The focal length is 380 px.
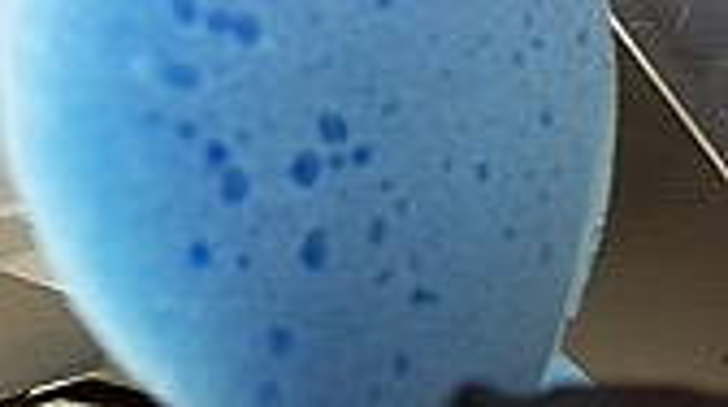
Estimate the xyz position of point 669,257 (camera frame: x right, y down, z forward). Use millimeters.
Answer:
(179, 29, 213)

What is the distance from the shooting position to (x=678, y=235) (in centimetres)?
20.7

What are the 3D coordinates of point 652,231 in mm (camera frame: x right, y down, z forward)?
(168, 14, 211)

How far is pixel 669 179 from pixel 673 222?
25mm

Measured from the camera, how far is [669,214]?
0.20 metres

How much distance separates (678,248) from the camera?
0.21 metres

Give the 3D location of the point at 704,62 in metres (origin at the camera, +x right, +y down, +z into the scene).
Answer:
(0.369, -0.152, 0.395)

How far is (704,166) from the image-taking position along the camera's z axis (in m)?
0.20

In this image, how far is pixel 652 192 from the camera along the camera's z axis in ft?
0.67

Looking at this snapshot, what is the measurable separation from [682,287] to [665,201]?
5.4 cm

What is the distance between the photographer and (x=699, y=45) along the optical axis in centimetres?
39.2

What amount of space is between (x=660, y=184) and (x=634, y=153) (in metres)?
0.02

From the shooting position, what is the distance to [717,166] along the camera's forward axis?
0.19 metres

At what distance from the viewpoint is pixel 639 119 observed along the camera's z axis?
0.20 m

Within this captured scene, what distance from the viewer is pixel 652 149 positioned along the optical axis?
200 millimetres
